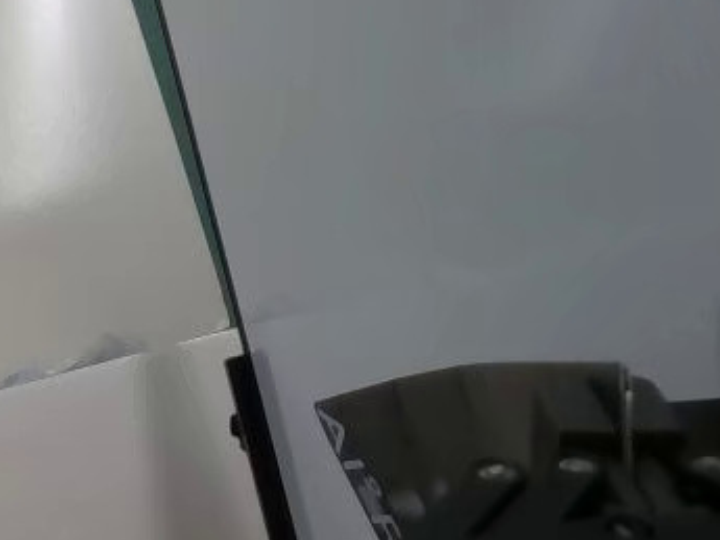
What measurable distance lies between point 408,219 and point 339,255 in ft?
0.38

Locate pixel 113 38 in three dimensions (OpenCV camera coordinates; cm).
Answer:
(-27.6, -25.9, 139.1)

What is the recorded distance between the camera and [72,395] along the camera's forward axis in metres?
1.08

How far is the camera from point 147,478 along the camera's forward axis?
42.33 inches

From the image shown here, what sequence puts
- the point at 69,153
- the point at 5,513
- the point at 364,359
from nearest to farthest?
1. the point at 364,359
2. the point at 5,513
3. the point at 69,153

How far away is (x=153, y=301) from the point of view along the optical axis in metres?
1.32

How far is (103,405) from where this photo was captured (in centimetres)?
108.3

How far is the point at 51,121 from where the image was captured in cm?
135.1

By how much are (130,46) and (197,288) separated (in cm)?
29.0

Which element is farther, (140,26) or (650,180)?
(140,26)

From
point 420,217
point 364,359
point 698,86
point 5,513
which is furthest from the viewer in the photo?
point 5,513

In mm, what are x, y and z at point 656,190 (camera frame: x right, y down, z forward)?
(76, -20, 329)

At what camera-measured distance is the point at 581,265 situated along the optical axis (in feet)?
1.25

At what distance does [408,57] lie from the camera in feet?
1.55

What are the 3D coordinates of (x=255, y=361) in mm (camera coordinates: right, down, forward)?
(-75, 66, 912)

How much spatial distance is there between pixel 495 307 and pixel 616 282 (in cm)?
9.4

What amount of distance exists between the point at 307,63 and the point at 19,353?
770 mm

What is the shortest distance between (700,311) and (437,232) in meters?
0.18

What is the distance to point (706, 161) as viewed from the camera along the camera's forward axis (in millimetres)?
305

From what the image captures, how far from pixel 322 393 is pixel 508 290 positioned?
31.4 cm

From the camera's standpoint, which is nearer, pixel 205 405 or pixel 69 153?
pixel 205 405

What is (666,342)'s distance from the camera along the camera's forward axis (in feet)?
1.13

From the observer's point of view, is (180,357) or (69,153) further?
(69,153)
